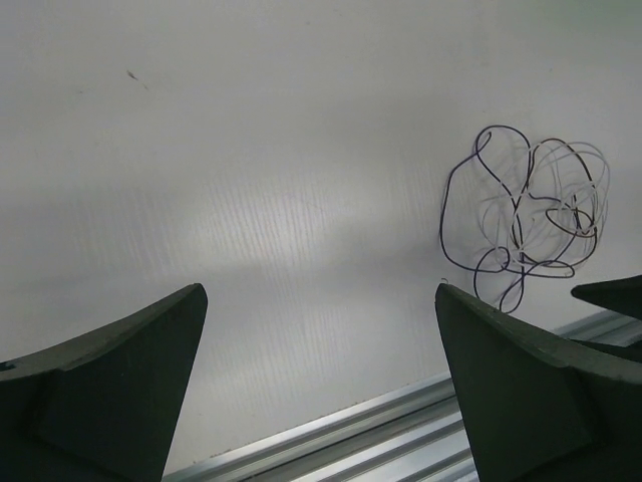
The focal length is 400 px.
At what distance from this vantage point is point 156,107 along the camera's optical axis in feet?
0.873

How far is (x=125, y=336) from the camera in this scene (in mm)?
93

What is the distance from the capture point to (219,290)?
283 millimetres

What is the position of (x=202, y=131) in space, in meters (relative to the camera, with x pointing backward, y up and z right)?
(-0.276, 0.083, -0.077)

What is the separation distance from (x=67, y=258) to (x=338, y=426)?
23.6 centimetres

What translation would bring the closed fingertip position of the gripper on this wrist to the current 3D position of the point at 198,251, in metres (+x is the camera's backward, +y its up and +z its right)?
(-0.128, 0.016, -0.078)

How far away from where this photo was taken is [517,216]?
368mm

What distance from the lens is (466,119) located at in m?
0.349

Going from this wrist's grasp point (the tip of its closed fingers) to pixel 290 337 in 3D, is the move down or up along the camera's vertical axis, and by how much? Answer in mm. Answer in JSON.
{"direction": "down", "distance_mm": 51}

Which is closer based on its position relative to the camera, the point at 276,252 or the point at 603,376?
the point at 603,376

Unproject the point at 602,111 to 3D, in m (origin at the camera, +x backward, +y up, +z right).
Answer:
(-0.403, 0.146, 0.311)

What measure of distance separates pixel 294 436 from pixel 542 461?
0.260 m

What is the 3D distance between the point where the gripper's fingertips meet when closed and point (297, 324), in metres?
0.159

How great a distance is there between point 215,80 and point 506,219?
11.21 inches

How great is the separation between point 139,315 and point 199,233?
0.173 m

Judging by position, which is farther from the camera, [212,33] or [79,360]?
[212,33]

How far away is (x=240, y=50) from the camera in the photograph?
11.14 inches

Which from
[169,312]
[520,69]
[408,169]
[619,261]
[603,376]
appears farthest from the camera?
[619,261]

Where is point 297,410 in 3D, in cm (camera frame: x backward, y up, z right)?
(-30.6, -12.6, -1.0)

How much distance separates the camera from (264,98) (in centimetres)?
28.9

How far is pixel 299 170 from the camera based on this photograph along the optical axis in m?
0.300

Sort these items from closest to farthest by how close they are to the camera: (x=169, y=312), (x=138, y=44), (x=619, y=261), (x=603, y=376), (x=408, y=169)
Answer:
(x=603, y=376) < (x=169, y=312) < (x=138, y=44) < (x=408, y=169) < (x=619, y=261)

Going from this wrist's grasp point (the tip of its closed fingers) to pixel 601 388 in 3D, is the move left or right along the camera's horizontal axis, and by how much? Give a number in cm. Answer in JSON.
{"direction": "right", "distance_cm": 4.7}

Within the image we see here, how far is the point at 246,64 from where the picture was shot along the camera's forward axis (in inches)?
11.20

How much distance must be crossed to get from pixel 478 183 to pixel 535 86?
120mm

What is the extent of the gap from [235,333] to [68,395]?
219mm

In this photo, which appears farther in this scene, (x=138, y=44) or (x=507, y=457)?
(x=138, y=44)
